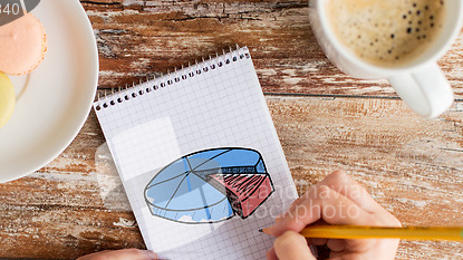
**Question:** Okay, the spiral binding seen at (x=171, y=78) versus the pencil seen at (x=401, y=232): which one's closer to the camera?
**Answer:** pencil

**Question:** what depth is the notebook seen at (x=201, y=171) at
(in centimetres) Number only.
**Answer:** 47.6

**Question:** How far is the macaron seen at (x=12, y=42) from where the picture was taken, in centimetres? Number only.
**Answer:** 43.3

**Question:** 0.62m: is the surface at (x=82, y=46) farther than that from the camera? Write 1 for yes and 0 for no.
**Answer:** 0

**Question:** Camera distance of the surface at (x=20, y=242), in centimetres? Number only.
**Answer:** 48.2

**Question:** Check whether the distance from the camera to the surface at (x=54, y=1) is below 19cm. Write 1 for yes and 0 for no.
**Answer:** 0

